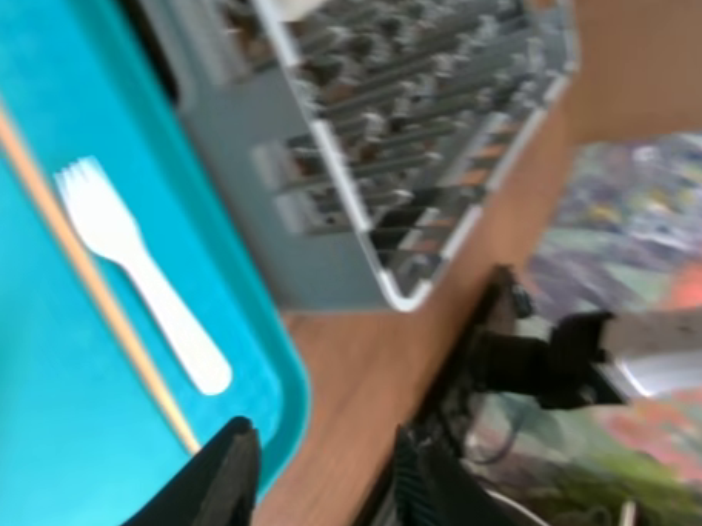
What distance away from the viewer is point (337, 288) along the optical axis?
314 millimetres

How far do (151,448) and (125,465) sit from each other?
16mm

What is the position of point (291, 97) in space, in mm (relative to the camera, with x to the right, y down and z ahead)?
(-30, -82, 247)

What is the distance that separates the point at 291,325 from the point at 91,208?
173 mm

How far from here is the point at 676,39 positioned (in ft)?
2.52

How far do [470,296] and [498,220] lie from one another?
129 millimetres

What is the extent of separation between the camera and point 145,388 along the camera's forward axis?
0.920 feet

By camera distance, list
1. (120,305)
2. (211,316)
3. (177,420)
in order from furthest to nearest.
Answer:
(211,316)
(177,420)
(120,305)

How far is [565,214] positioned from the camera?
1038 mm

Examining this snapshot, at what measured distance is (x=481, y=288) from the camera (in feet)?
2.07

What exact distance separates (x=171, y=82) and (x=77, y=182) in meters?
0.08

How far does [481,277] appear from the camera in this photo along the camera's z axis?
632 millimetres

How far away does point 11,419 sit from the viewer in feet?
0.75

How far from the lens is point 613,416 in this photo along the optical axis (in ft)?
4.00

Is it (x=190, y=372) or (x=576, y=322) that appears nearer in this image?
(x=190, y=372)

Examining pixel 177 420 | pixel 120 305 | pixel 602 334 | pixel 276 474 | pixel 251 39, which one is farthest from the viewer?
pixel 602 334

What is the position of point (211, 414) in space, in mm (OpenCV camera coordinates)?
(-89, 97, 315)

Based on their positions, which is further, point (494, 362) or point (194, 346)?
point (494, 362)

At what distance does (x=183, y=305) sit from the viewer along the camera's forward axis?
11.87 inches

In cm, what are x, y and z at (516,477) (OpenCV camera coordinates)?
(48.9, 63.7, 149.9)

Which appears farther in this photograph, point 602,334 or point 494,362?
point 494,362

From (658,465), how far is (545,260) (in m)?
0.58

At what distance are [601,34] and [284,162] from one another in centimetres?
75.3
